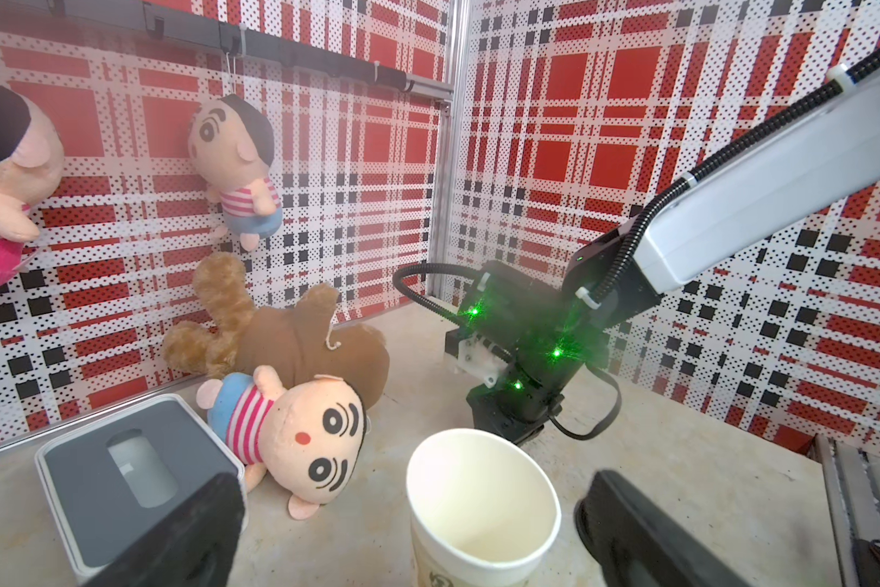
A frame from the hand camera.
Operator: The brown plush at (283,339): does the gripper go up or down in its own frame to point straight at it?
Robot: down
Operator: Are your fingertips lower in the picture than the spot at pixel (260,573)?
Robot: no
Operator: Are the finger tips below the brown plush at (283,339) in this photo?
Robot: yes
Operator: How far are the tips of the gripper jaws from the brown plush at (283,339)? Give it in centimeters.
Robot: 39.8
